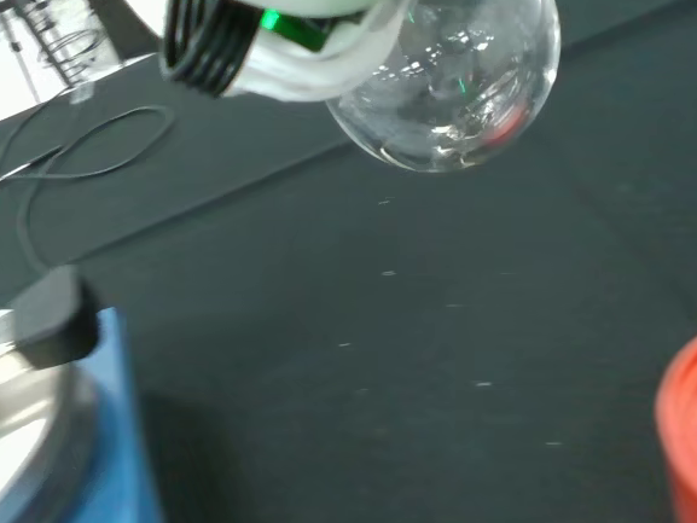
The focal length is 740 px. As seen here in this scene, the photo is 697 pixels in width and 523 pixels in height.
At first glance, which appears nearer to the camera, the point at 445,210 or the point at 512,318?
the point at 512,318

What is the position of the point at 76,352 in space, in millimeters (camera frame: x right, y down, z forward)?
(-102, 34, 279)

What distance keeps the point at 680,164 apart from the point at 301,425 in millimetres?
250

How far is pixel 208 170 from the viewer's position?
574mm

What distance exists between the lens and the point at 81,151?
2.217 feet

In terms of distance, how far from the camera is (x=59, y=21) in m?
3.402

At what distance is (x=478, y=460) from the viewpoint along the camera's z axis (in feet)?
1.032

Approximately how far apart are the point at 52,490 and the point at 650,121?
378 millimetres

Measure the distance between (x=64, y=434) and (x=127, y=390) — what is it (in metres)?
0.051

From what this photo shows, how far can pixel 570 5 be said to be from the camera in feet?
1.919

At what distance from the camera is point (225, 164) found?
22.60 inches

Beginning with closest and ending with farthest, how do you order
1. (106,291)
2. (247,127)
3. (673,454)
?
(673,454), (106,291), (247,127)

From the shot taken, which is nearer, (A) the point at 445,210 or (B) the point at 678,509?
(B) the point at 678,509

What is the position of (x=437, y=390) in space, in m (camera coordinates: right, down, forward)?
(0.042, 0.061, 0.348)

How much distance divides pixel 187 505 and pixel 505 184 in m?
0.254

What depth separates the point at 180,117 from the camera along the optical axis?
66.3cm

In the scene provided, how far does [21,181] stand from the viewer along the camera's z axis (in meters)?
0.668

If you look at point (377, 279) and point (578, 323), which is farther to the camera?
point (377, 279)

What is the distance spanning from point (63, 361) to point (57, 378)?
1.5 centimetres

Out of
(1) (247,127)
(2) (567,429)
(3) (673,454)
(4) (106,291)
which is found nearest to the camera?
(3) (673,454)

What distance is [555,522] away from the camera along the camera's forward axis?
285 millimetres

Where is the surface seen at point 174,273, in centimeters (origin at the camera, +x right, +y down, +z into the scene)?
(-11.5, 0.8, 48.8)

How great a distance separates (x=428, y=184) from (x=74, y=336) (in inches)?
10.21
